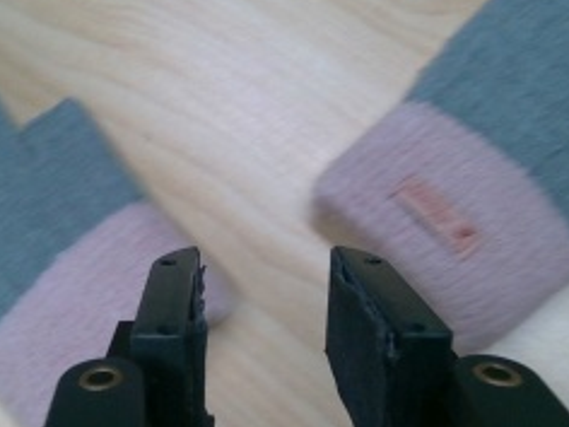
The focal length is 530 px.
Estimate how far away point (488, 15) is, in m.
0.205
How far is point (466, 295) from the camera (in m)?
0.168
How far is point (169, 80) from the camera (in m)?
0.221
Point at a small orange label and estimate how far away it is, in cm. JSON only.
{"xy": [430, 206], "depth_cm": 17.4}
